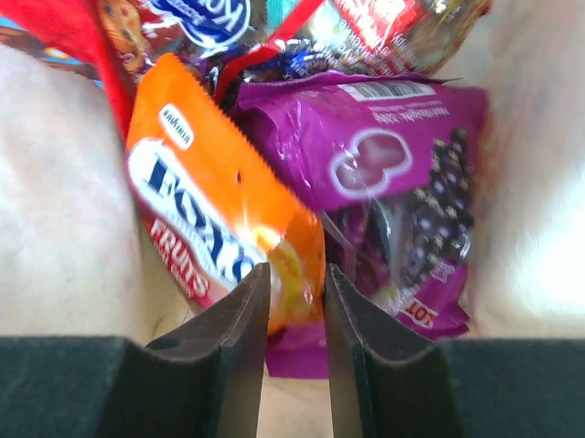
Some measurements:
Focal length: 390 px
> Measuring each object's horizontal distance from the right edge of the image, which is closer, the purple snack packet @ (376, 151) or the orange snack packet @ (218, 215)?
The purple snack packet
> In a mirror-image copy of this photo, is the purple snack packet @ (376, 151) to the right or left of the orange snack packet @ (218, 215)?
Left
